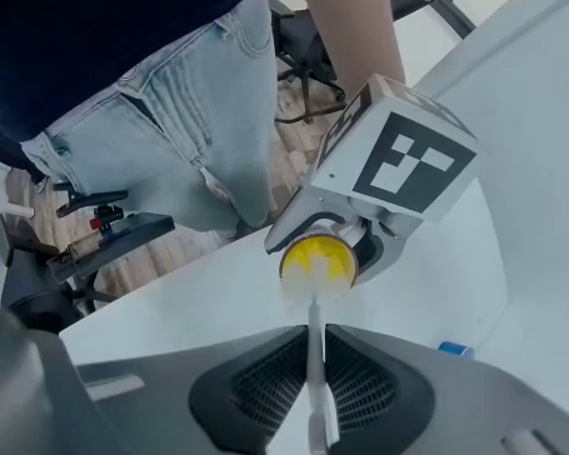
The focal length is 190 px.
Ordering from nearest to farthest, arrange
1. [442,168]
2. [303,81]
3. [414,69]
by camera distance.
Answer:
[442,168] < [414,69] < [303,81]

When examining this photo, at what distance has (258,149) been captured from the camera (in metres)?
0.362

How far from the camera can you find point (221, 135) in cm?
23.9

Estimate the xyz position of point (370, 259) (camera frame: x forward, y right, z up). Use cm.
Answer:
(18.1, 9.0, -3.4)

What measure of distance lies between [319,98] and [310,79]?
19.2cm

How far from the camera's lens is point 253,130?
29.3 centimetres

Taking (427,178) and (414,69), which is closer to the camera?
(427,178)

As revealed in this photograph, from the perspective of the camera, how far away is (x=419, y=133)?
2.54 inches

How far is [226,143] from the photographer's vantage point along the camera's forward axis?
0.885ft

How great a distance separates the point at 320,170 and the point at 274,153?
3.801 feet

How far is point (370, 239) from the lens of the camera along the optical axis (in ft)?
0.568

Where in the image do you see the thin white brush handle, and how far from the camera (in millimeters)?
[314,355], 98 millimeters

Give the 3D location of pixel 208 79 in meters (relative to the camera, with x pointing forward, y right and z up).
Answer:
(0.147, -0.075, 0.134)

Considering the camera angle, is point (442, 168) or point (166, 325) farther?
point (166, 325)

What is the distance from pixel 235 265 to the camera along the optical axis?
0.326 meters

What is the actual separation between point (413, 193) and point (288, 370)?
4.69 inches

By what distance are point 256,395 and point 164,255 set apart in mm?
1190

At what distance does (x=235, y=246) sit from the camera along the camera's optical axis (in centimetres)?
32.9
